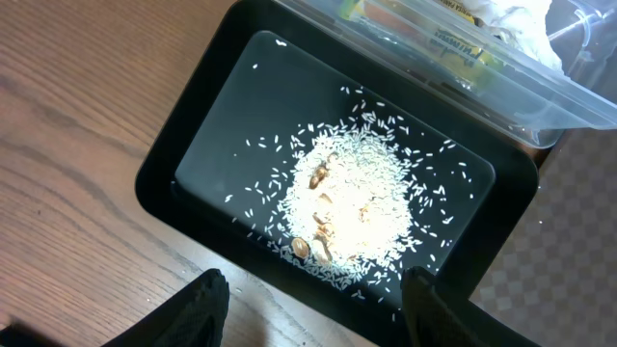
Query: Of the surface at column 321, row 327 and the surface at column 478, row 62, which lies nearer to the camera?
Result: the surface at column 478, row 62
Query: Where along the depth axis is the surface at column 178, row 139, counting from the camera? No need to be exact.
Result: 26 centimetres
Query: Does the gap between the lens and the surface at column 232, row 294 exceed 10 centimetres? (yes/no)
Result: yes
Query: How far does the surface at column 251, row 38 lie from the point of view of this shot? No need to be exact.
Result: 27 centimetres
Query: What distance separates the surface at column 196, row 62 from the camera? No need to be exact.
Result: 27 centimetres
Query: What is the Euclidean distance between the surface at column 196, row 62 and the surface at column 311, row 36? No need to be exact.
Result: 10 centimetres
